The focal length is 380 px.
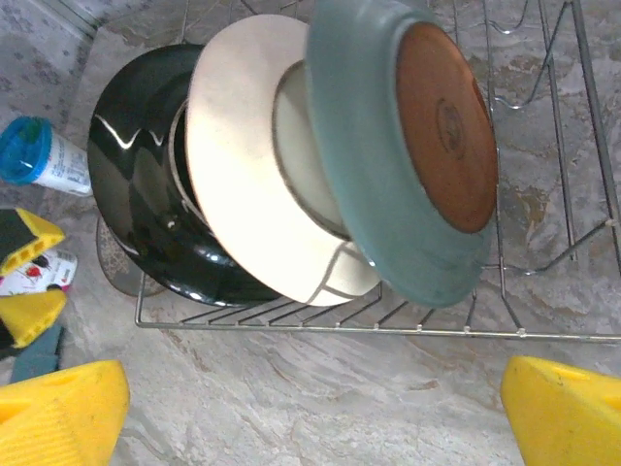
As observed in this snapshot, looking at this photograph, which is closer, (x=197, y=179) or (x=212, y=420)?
(x=197, y=179)

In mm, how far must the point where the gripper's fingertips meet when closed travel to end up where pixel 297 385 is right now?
286

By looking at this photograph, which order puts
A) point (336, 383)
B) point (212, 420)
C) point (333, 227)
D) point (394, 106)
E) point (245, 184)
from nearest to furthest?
1. point (394, 106)
2. point (245, 184)
3. point (333, 227)
4. point (336, 383)
5. point (212, 420)

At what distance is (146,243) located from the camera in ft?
0.832

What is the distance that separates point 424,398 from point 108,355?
0.385 meters

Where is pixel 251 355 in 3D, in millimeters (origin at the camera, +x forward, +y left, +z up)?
(386, 61, -125)

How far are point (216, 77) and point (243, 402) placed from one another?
0.996 feet

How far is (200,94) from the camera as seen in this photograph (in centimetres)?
21.6

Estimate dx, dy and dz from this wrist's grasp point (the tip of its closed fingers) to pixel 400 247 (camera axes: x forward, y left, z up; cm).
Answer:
(10.2, -4.5, 2.8)

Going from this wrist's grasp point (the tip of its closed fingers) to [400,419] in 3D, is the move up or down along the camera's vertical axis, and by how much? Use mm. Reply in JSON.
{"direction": "down", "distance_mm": 119}

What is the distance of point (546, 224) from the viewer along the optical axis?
30.3cm

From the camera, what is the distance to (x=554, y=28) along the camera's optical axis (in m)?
0.336

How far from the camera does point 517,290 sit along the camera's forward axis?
300mm

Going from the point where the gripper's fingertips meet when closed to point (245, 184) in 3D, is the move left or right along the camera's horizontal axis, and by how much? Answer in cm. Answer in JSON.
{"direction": "left", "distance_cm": 3.9}

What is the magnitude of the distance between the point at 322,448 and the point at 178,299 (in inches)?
9.14

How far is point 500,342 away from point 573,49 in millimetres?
262

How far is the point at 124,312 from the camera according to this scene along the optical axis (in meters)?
0.480

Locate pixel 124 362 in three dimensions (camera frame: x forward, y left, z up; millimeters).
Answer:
(457, 228, -157)

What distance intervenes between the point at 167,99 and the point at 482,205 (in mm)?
231

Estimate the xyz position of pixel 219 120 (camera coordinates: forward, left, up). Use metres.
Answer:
(0.216, 0.053, 0.064)

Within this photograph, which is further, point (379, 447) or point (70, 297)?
point (70, 297)

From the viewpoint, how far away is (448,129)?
234mm

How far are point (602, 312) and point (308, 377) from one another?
0.243m

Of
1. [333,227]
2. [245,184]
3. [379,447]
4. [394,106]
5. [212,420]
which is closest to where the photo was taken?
[394,106]

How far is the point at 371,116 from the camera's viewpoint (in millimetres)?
185

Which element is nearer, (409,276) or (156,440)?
(409,276)

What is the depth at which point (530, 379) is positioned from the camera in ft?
0.273
